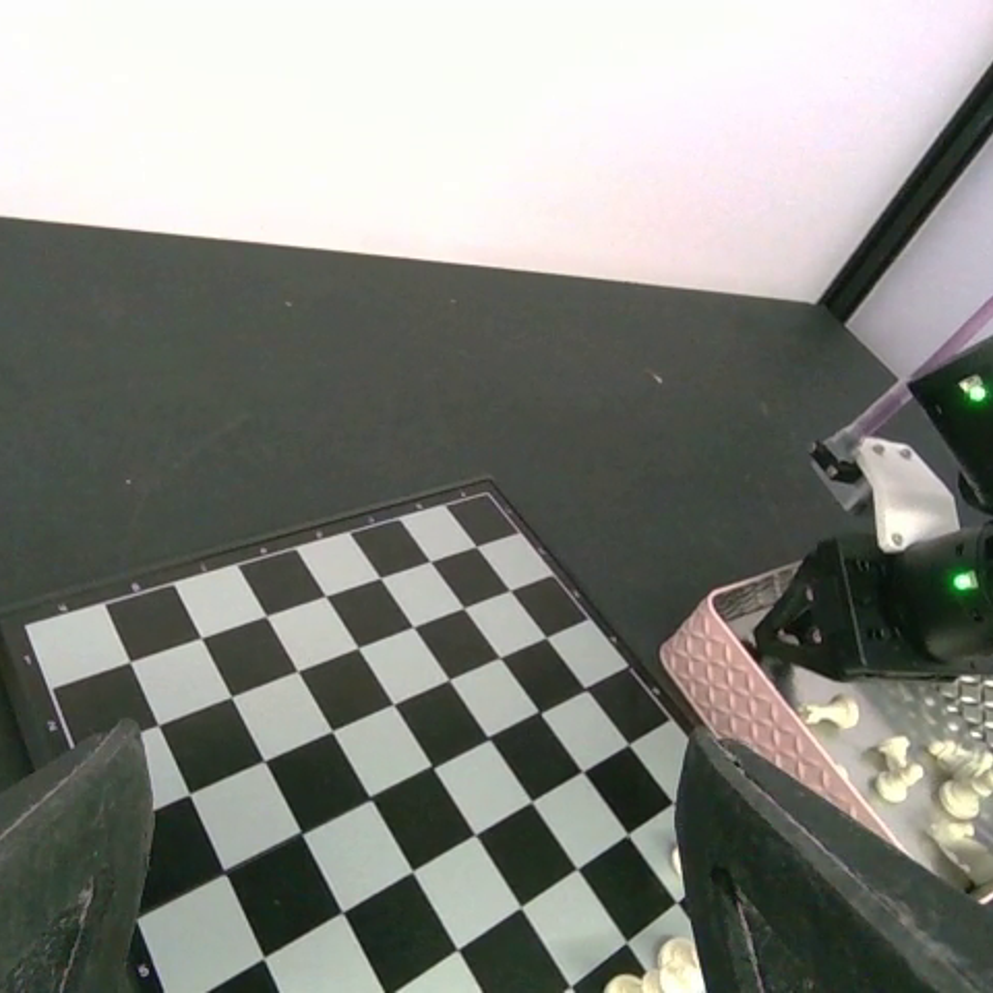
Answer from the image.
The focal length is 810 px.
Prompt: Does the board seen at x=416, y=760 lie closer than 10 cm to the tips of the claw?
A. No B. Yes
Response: A. No

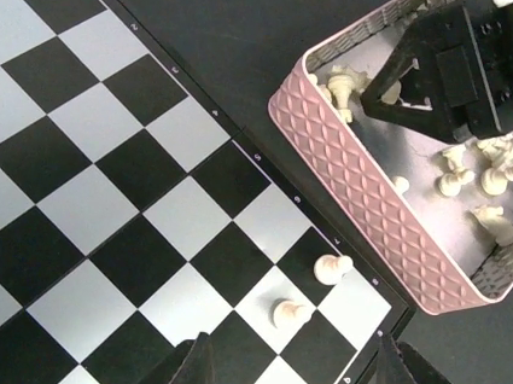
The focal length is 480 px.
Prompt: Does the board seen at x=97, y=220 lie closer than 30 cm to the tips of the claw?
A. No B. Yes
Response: B. Yes

